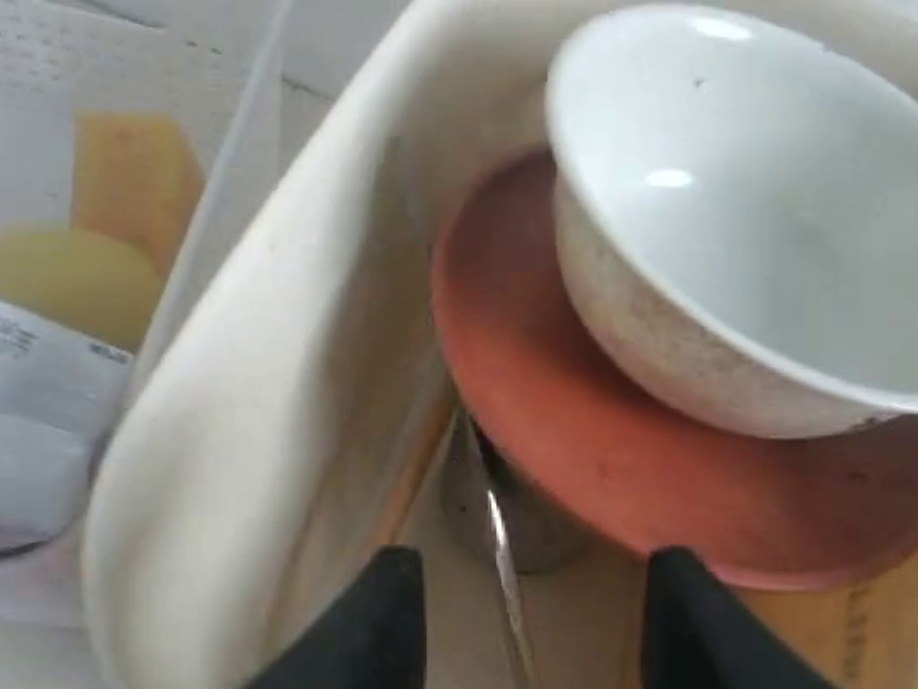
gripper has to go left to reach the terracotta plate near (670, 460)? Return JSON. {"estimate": false}
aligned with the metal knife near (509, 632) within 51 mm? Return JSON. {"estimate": false}
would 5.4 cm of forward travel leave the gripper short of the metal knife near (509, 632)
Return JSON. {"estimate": true}
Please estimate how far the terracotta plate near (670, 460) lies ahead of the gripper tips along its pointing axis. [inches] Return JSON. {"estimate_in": 2.5}
